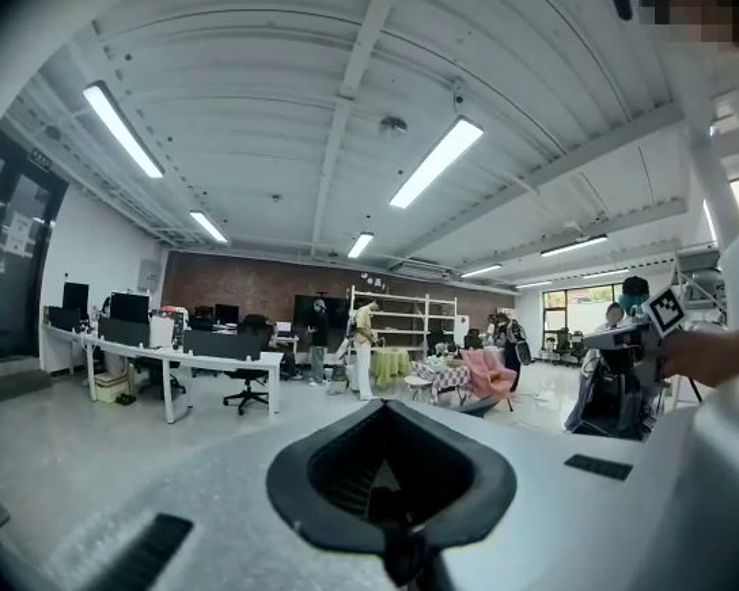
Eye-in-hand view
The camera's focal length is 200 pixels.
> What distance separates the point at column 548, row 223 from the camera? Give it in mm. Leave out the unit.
2500
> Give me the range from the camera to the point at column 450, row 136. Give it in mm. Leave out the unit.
1108
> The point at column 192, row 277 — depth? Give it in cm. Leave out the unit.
378.8
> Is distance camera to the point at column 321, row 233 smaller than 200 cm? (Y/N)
N.
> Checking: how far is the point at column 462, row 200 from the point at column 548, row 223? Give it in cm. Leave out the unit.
157.9
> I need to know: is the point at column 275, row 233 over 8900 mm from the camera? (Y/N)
N.
